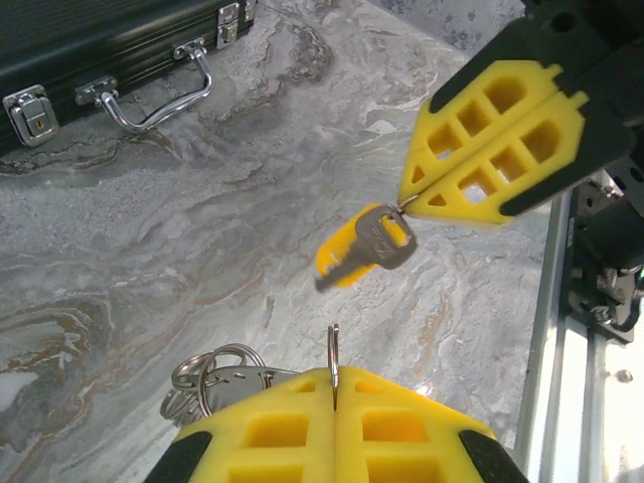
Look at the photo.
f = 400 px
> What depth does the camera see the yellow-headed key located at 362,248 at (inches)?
6 in.
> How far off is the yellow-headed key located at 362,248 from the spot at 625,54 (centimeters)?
10 cm.
